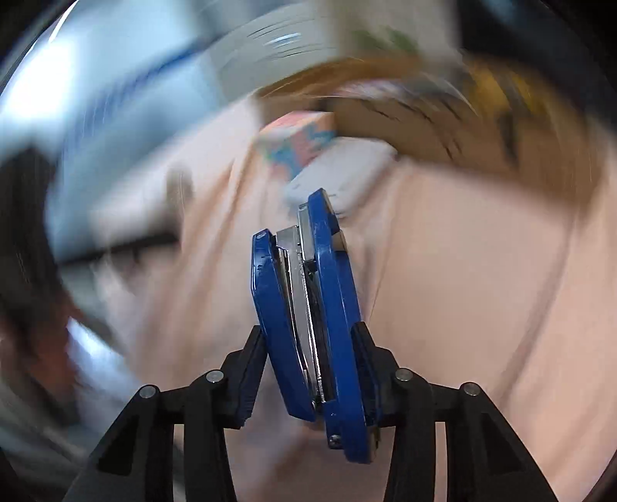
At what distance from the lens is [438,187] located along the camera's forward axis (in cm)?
19.5

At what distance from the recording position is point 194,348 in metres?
0.178

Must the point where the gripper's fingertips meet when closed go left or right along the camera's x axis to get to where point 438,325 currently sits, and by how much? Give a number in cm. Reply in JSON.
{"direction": "right", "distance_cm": 8.4}

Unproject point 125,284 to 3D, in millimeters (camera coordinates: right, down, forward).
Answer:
(-258, 26, 259)

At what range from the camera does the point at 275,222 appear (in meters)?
0.231

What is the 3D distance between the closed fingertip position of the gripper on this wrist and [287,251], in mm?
47

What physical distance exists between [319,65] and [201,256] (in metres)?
0.479

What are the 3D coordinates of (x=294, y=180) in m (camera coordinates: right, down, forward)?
(-0.015, -0.085, 0.227)

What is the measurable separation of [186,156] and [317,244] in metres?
0.537

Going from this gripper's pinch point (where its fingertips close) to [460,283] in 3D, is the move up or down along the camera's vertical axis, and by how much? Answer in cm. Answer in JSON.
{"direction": "up", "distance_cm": 2.4}

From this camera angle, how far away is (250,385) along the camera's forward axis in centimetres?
8.1

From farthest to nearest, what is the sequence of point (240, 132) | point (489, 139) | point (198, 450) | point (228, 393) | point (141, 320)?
1. point (240, 132)
2. point (141, 320)
3. point (489, 139)
4. point (228, 393)
5. point (198, 450)

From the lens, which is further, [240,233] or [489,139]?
[240,233]

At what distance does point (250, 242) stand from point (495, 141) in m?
0.248

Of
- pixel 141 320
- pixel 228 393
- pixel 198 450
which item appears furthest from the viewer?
pixel 141 320

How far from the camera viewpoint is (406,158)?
209mm

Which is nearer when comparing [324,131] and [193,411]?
[193,411]

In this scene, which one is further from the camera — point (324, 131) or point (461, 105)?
point (324, 131)

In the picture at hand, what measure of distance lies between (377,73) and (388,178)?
0.404 metres

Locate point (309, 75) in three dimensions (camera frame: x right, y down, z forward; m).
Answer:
(0.001, -0.388, 0.369)

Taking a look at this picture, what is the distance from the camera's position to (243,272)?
0.681 ft

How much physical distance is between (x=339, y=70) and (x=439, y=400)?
0.576m

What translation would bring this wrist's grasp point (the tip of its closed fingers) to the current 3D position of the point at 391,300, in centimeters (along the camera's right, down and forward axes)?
(5.6, -1.3, 2.7)

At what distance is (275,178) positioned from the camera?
0.278 meters

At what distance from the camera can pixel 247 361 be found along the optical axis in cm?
8.7

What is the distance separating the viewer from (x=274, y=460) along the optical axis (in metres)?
0.116

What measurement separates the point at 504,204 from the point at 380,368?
0.201 m
